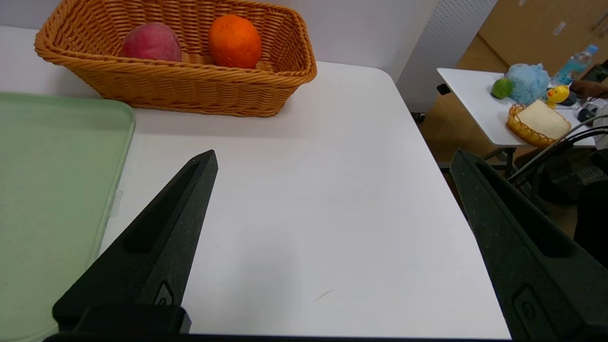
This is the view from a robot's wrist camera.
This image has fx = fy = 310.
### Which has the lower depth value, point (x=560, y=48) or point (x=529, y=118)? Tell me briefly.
Point (x=529, y=118), it seems.

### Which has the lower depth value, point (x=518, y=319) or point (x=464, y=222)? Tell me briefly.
Point (x=518, y=319), it seems.

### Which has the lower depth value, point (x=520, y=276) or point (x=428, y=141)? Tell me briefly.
Point (x=520, y=276), it seems.

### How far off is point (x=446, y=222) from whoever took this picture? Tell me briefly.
The camera is 377 millimeters from point (x=446, y=222).

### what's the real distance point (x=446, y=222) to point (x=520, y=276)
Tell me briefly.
Just about 315 millimeters.

